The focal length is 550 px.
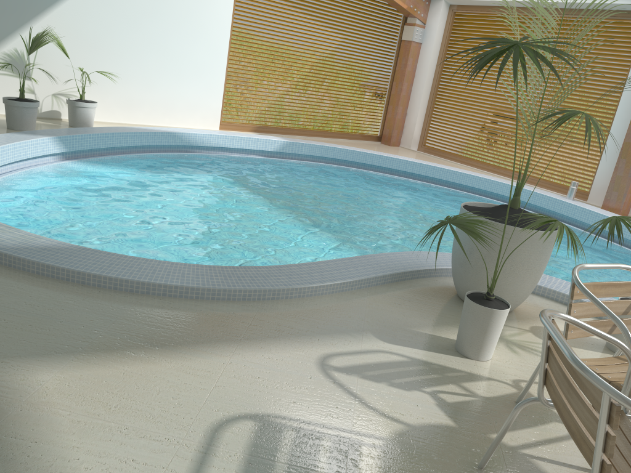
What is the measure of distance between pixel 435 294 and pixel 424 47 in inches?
346

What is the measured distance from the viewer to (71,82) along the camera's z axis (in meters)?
7.97

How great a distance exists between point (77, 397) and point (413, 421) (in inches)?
54.8

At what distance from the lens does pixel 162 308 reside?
2.98 metres

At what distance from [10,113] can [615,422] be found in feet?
23.8

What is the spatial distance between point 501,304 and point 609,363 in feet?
2.20

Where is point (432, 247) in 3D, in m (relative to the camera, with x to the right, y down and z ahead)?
(1.27, 0.12, 5.93)

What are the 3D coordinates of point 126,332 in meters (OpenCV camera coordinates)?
(-0.93, 0.47, 2.69)

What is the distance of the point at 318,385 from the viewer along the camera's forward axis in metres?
2.53

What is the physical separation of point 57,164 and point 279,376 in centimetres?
526

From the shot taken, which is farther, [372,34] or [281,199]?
[372,34]

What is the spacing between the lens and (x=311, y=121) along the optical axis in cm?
1700

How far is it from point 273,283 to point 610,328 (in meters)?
1.84

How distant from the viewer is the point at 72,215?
4936 millimetres

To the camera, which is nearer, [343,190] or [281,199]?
[281,199]

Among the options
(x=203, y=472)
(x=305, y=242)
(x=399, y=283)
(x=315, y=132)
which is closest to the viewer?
(x=203, y=472)

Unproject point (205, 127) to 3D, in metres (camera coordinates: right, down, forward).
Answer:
(-1.91, -1.90, 9.48)

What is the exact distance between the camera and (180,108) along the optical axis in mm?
9094

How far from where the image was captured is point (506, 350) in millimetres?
3218

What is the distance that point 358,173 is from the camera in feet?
31.0

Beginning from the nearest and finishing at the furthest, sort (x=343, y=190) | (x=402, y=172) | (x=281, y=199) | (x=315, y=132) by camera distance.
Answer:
(x=281, y=199) → (x=343, y=190) → (x=402, y=172) → (x=315, y=132)

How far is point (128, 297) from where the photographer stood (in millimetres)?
3039
